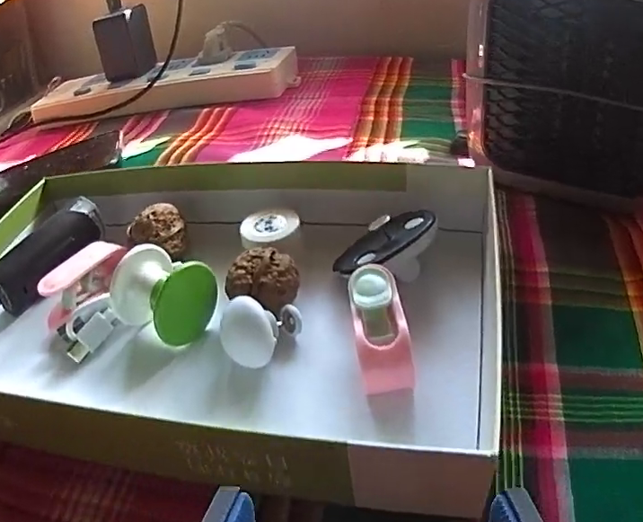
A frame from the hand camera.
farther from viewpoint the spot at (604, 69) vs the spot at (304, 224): The spot at (304, 224).
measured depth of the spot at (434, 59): 49.5 centimetres.
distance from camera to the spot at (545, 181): 26.0 centimetres.
